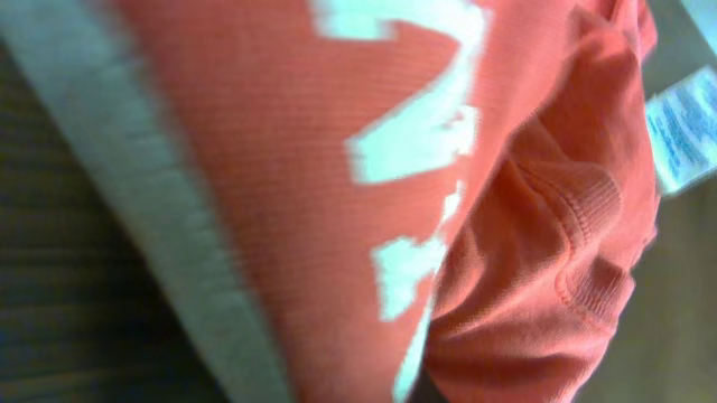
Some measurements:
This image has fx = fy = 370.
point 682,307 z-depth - 38.1 centimetres
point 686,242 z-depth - 39.0 centimetres
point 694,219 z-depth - 41.1 centimetres
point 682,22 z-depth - 38.0 centimetres
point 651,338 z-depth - 31.5 centimetres
